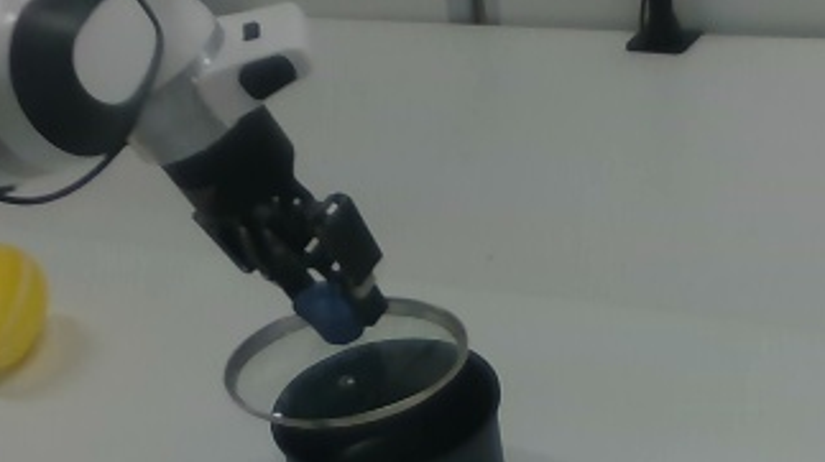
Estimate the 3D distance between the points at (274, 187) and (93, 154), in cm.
15.3
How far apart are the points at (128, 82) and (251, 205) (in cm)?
14.8
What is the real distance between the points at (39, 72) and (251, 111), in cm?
18.2
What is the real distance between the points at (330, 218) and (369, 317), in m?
0.096
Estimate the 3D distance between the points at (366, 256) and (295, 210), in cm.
5.6
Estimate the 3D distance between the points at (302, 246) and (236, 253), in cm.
7.7
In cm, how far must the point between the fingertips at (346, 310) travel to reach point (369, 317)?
3.8
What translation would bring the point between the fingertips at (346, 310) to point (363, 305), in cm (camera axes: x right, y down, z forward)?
1.4, -0.2, -3.9
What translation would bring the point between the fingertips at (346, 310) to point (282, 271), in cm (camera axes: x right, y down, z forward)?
-4.3, -2.6, -0.3
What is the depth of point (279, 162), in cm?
95.6
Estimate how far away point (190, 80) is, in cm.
89.5
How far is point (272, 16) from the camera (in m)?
0.926
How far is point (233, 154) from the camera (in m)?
0.932
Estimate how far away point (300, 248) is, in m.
0.986
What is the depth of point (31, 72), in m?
0.787
